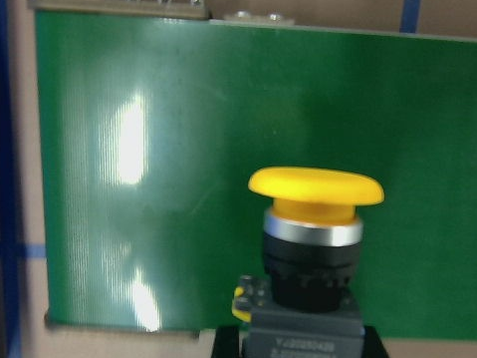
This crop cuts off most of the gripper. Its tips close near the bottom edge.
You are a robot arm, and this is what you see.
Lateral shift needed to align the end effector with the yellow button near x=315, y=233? Probably 0.2cm to the right.
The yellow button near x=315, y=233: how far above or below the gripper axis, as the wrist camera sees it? Move 4.6cm up.
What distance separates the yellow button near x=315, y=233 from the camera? I'd say 13.4cm.
